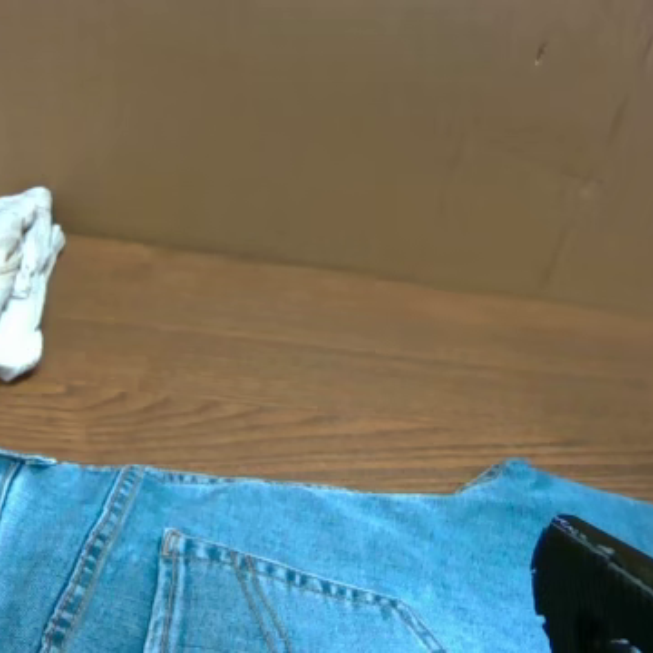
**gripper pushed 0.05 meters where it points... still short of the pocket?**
yep

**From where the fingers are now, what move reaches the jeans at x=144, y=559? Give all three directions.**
left: 0.054 meters; down: 0.141 meters; forward: 0.124 meters

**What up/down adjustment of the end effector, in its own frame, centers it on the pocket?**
down: 0.149 meters

